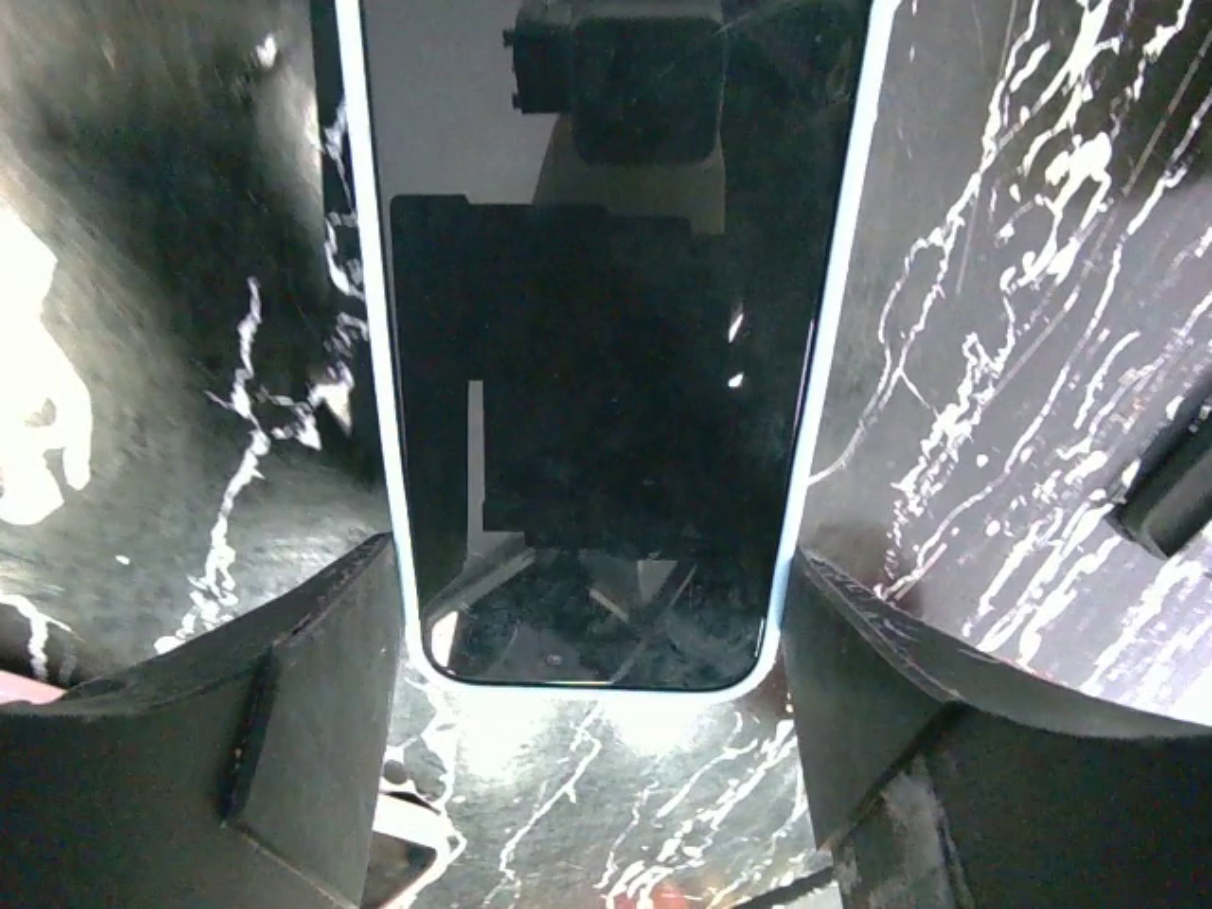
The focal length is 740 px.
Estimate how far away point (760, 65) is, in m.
0.101
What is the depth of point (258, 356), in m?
0.129
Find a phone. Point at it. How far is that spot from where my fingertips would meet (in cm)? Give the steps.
Where the fingertips would meet: at (599, 557), depth ≈ 14.9 cm
Phone: at (608, 207), depth ≈ 10.8 cm
Forward = object depth - fingertip depth = 10.8 - 14.9 = -4.1 cm
Right of the fingertips ≈ 0.2 cm
Down from the fingertips ≈ -5.6 cm
Straight-line distance = sqrt(forward^2 + right^2 + down^2) = sqrt((-4.1)^2 + 0.2^2 + (-5.6)^2) = 6.9 cm
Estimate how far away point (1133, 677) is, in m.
0.540
